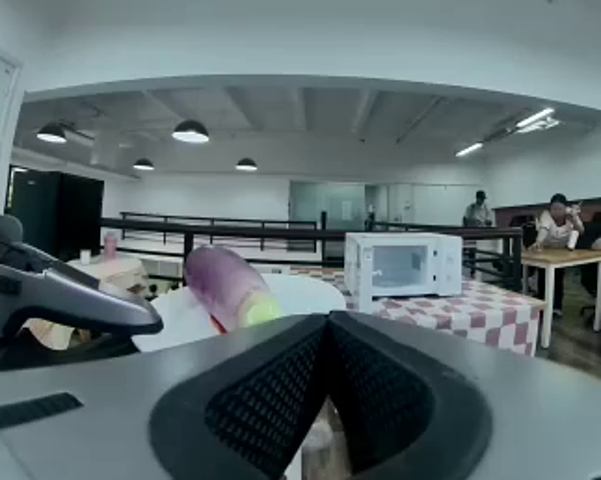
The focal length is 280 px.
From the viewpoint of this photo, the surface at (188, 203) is 6.13 m away.
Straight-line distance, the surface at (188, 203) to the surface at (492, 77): 6.02 m.
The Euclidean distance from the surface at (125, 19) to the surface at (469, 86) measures 3.08 m.
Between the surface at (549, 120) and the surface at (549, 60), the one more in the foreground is the surface at (549, 60).
